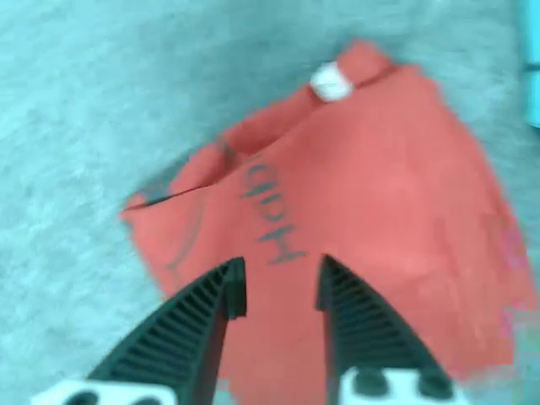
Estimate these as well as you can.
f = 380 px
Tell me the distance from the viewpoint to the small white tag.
About 16.3 centimeters

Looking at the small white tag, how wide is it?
About 1.3 centimeters

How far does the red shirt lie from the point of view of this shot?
About 17.5 centimeters

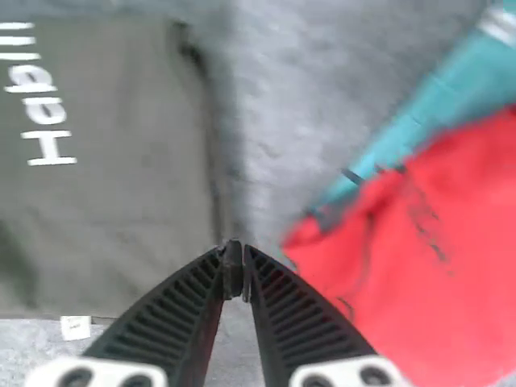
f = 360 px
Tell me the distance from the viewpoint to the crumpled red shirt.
About 19.2 centimeters

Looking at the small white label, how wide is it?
About 2.2 centimeters

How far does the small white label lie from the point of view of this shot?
About 25.4 centimeters

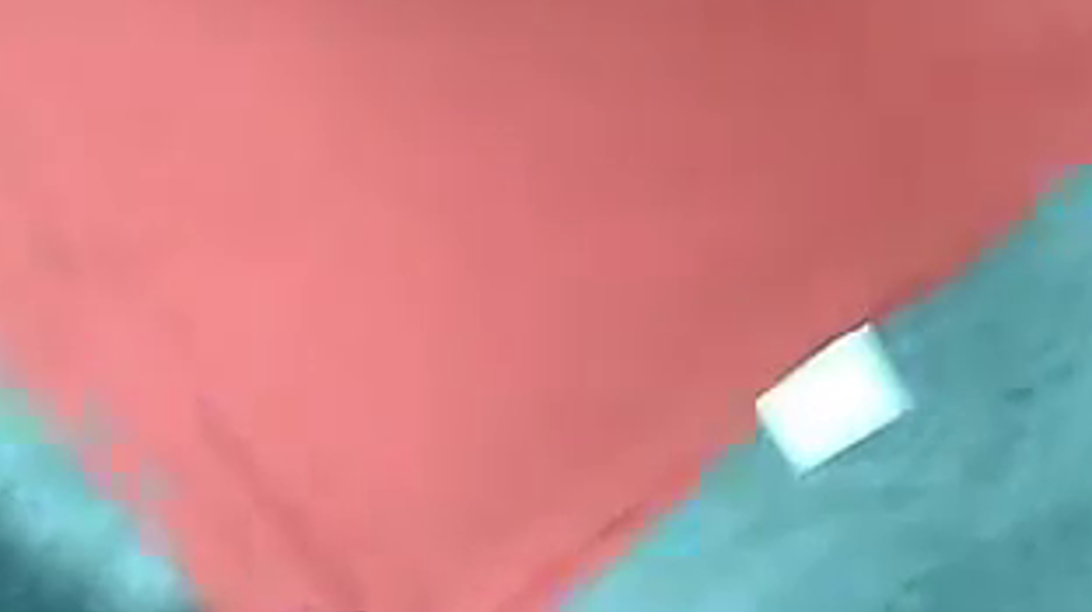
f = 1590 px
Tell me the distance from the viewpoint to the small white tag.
About 21.6 centimeters

